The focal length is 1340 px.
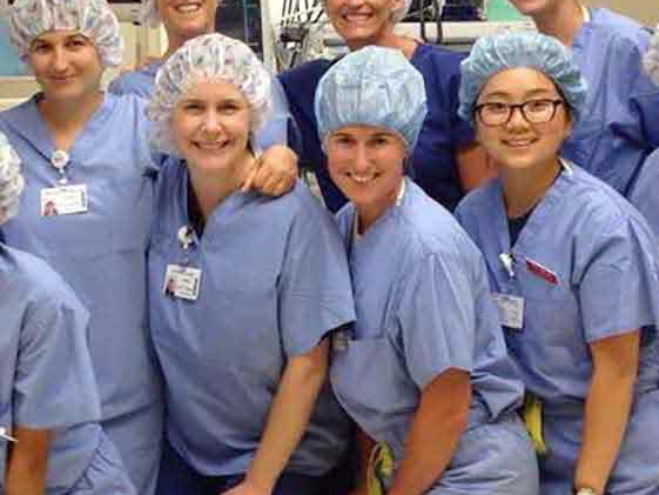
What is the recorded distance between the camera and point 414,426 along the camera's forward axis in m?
2.16

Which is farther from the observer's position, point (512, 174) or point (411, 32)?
point (411, 32)

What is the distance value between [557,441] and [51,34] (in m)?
1.09

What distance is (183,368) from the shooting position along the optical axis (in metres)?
2.25

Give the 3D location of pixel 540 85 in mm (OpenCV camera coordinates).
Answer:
(327, -252, 2159)

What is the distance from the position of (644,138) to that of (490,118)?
516 mm

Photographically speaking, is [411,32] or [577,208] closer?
[577,208]

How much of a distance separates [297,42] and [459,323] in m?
2.00

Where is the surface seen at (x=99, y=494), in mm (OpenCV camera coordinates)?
(-377, 405, 2161)

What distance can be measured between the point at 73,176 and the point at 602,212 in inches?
34.1

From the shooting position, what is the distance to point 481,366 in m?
2.18

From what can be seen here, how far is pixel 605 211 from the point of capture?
7.14 feet

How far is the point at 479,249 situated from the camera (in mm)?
2265

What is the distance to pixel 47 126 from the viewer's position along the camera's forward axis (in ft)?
7.51

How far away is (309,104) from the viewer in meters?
2.61

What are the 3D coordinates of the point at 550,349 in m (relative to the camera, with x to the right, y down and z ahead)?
(0.36, 0.17, 2.23)

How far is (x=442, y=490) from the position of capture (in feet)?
7.13

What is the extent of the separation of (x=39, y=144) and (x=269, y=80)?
0.41 meters

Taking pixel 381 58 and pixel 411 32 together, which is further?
pixel 411 32

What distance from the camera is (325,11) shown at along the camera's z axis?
2.68 metres

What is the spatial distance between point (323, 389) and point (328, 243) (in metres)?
0.26
